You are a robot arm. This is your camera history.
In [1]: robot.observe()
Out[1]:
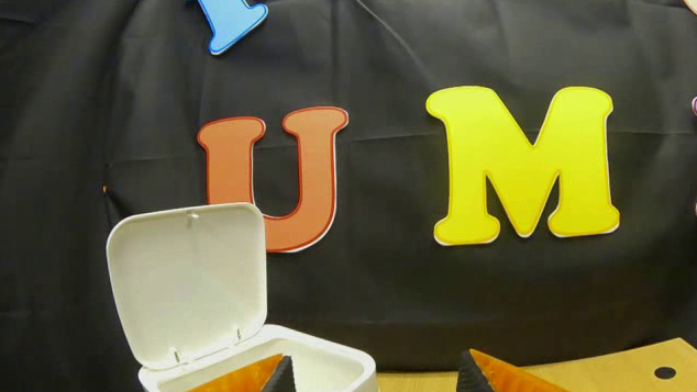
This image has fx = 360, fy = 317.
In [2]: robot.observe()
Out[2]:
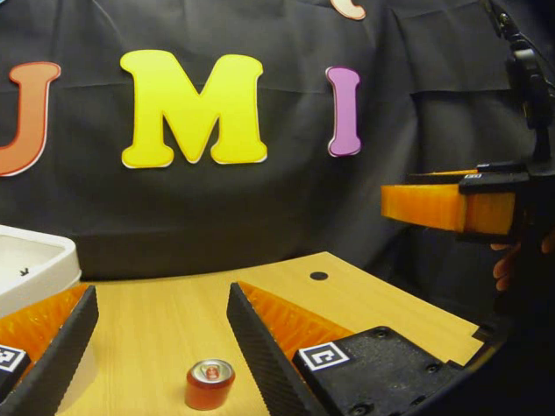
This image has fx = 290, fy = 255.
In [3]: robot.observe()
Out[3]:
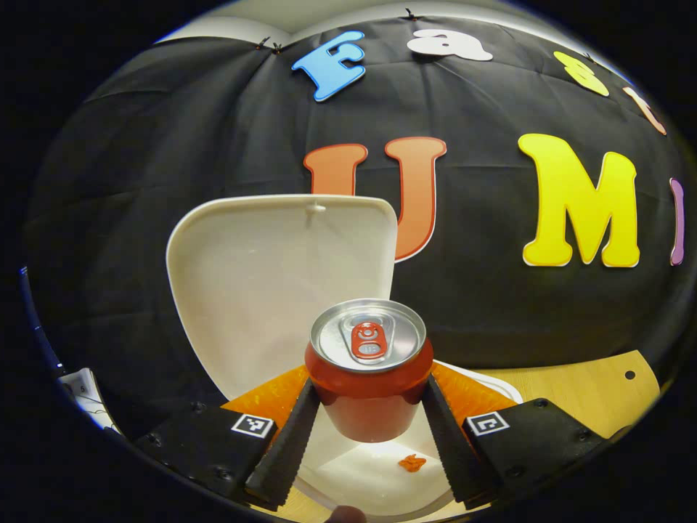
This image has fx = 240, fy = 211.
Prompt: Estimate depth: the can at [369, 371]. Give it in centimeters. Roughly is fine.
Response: About 9 cm.

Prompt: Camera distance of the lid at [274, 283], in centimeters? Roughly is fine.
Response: About 15 cm.

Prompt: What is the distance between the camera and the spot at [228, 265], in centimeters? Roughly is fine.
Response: About 13 cm.

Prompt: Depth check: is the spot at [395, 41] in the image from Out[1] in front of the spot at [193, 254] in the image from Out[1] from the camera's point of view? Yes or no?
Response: No.

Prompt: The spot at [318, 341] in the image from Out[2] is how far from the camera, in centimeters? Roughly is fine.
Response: About 10 cm.

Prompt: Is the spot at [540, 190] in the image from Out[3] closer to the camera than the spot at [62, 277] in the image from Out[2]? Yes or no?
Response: No.

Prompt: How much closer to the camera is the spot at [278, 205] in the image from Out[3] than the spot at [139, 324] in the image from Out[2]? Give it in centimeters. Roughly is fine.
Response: 34 cm.

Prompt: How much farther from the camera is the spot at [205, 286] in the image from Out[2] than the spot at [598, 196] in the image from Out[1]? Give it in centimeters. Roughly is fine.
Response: 16 cm.

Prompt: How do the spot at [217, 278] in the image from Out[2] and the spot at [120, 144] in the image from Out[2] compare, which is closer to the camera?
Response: The spot at [120, 144] in the image from Out[2].

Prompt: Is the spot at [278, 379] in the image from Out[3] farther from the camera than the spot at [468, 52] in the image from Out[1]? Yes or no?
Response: No.

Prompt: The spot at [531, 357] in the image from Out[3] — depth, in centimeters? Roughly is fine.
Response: About 36 cm.

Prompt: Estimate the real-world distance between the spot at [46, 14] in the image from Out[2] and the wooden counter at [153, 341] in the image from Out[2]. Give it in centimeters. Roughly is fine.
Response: About 85 cm.

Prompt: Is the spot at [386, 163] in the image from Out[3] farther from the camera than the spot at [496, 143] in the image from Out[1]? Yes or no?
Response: No.

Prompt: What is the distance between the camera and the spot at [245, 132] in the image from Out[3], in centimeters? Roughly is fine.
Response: About 52 cm.

